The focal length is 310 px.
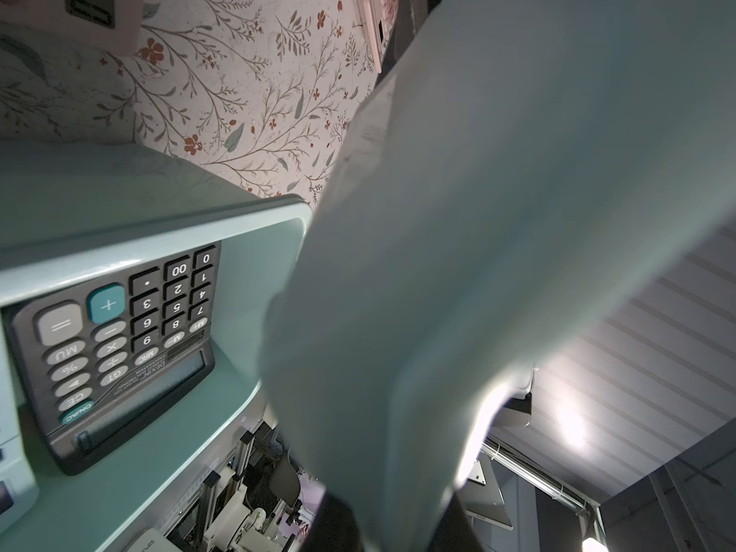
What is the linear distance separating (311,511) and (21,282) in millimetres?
102

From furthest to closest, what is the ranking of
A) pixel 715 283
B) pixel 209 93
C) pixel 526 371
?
1. pixel 715 283
2. pixel 209 93
3. pixel 526 371

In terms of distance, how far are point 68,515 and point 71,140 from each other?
0.224 meters

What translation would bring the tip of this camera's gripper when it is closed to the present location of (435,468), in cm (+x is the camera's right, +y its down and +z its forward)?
(1.0, -0.9, -2.5)

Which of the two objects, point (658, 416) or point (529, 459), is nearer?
point (658, 416)

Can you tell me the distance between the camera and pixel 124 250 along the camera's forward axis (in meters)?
0.118

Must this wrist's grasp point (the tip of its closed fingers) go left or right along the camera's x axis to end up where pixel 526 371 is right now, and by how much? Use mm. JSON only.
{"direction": "right", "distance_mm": 36}

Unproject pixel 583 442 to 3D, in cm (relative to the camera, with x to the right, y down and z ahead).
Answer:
(53.4, 38.5, 73.9)

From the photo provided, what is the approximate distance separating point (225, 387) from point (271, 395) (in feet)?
0.852

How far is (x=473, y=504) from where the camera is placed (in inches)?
2.58

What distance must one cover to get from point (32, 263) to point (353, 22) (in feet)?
1.495

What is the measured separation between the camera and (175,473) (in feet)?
0.812

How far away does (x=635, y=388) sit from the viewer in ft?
2.113

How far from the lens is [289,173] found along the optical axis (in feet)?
1.491

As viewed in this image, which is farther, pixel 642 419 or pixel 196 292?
pixel 642 419

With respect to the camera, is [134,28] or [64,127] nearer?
[134,28]

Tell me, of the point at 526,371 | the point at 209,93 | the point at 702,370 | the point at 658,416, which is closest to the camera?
the point at 526,371

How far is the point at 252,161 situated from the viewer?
376 mm

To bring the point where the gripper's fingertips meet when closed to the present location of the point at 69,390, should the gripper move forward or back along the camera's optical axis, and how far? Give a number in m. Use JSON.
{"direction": "forward", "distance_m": 0.099}

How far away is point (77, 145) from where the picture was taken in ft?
0.682

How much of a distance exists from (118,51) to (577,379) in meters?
0.873

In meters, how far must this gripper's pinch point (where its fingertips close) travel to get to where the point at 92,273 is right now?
0.113

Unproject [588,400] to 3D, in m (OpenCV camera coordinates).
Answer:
(0.517, 0.273, 0.697)

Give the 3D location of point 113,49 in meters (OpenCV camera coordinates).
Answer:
(-0.139, -0.117, 0.178)

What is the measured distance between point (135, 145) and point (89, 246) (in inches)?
7.04

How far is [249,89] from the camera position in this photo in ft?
1.056

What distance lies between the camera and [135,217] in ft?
0.427
